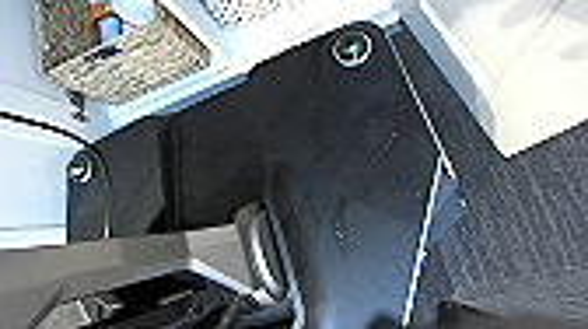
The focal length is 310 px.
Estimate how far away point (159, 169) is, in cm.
53.3
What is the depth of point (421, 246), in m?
0.368
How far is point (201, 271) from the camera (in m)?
0.282
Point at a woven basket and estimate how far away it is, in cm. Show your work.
Location: (120, 68)
Edge pixels: (42, 50), (207, 57)
Span in the image = √((207 - 42)² + (57 - 50)²) = 165 px
Actual span ≈ 36.7 cm
Distance = focal length · actual span / span in the image = 310 · 36.7 / 165 = 69.0 cm
